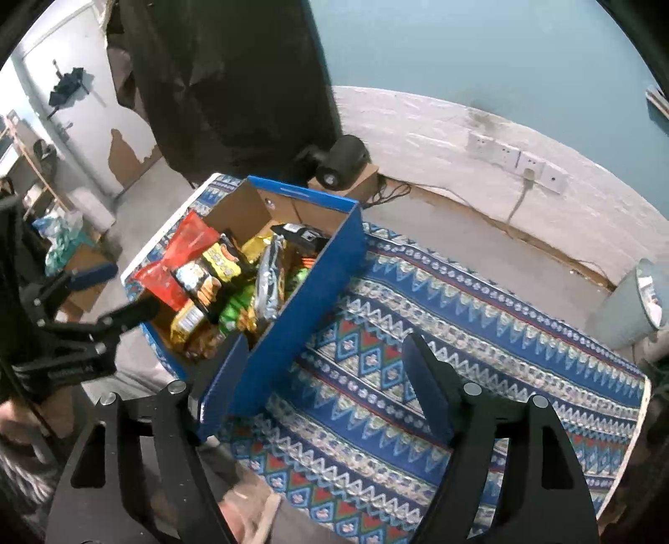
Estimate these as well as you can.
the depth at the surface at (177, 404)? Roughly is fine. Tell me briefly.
Looks like 68 millimeters.
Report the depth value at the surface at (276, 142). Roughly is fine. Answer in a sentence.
That's 744 millimeters.
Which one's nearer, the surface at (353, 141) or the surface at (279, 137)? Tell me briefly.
The surface at (279, 137), by the look of it.
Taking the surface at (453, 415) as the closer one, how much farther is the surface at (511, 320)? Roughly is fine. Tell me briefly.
Something like 225 millimeters.
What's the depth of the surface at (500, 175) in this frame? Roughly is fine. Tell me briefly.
643 millimeters.
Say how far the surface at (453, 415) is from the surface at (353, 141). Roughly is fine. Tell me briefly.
Straight line: 986 millimeters.
